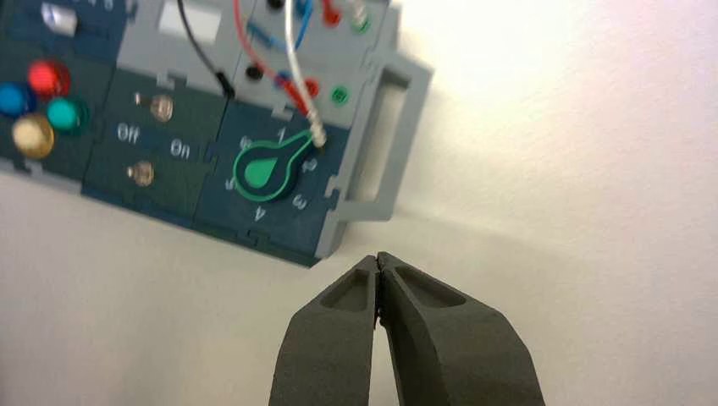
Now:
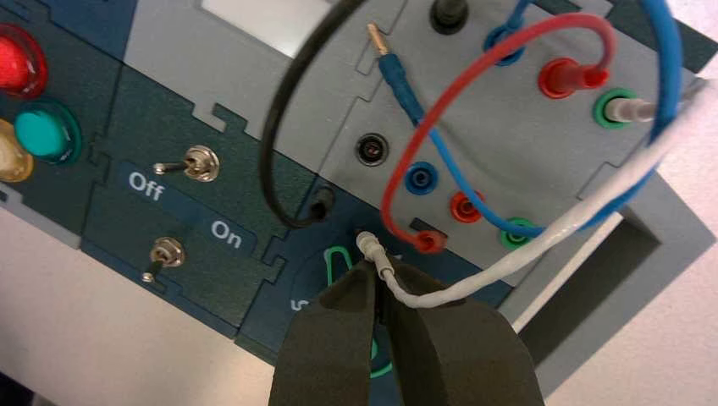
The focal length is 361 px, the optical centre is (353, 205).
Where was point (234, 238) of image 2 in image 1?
[185, 151]
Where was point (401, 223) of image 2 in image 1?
[280, 110]
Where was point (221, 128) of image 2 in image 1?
[172, 87]
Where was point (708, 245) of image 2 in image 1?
[431, 74]
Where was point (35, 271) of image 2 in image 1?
[25, 299]
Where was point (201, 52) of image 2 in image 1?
[158, 50]
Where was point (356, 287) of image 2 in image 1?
on the gripper
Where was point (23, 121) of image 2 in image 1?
[53, 108]
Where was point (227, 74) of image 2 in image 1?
[173, 57]
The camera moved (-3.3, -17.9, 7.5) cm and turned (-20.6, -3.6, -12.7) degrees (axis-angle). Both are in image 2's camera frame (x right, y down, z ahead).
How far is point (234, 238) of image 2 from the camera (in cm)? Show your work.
In image 1: (185, 151)
Lens distortion: small
Without the rotation = (185, 151) rotated by (20.6, 3.6, 12.7) degrees = (222, -31)
Parallax in y = -31 - 238 = -269 px
Pixels from centre = -31 - 205 = -236 px
Depth = (focal length * move down - pixels from centre * move ahead) / parallax = (361 * (-17.9) - (-236) * 7.5) / (-269) = (-6461.9 - (-1770)) / (-269) = -4691.9 / (-269) = 17.4 cm
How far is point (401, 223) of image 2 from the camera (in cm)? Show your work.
In image 1: (280, 110)
Lens distortion: small
Without the rotation = (280, 110) rotated by (20.6, 3.6, 12.7) degrees = (335, -63)
Parallax in y = -63 - 223 = -286 px
Pixels from centre = -63 - 205 = -268 px
Depth = (focal length * move down - pixels from centre * move ahead) / parallax = (361 * (-17.9) - (-268) * 7.5) / (-286) = (-6461.9 - (-2010)) / (-286) = -4451.9 / (-286) = 15.6 cm
